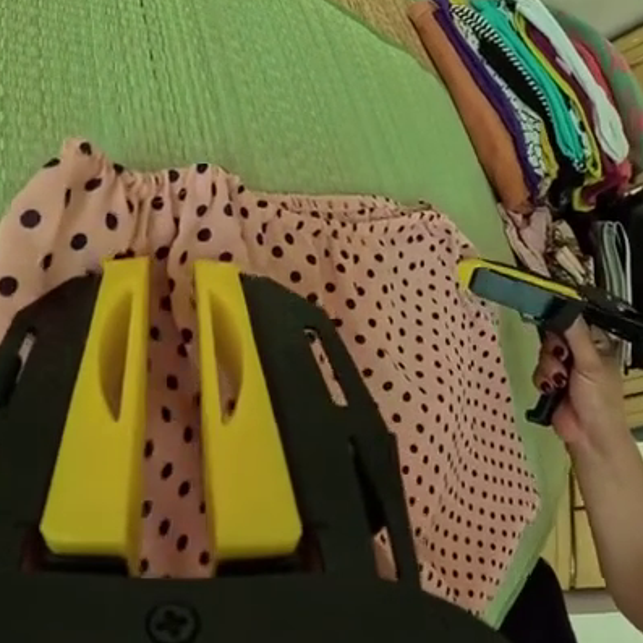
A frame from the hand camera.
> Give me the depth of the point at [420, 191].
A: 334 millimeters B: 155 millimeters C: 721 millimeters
C
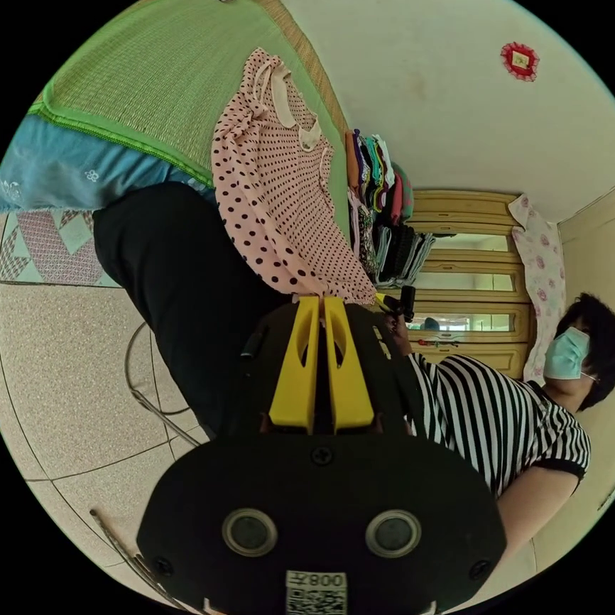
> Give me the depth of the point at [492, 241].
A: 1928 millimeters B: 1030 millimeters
A
